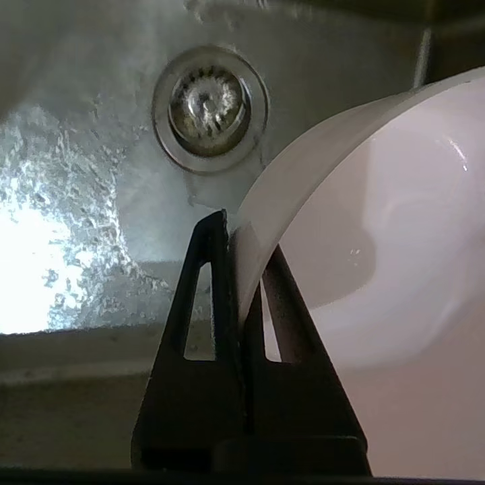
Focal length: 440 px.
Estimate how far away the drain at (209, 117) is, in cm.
41.2
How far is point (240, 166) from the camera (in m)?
0.454
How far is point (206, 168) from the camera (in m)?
0.443
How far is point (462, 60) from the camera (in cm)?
44.1
